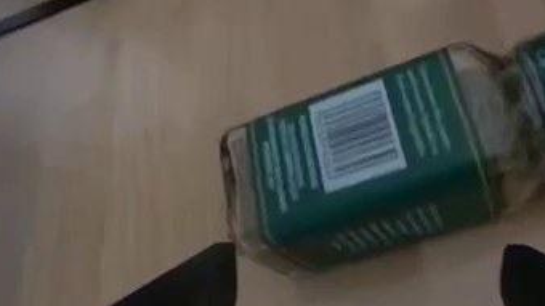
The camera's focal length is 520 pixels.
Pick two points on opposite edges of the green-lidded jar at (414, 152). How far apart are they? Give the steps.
Actual size ≈ 5.1 cm
Opposite edges: (384, 71), (444, 233)
Size in pixels = √((444 − 384)² + (233 − 71)²) = 173 px
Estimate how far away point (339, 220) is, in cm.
14.0
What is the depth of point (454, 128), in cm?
13.3
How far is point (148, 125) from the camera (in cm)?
23.3
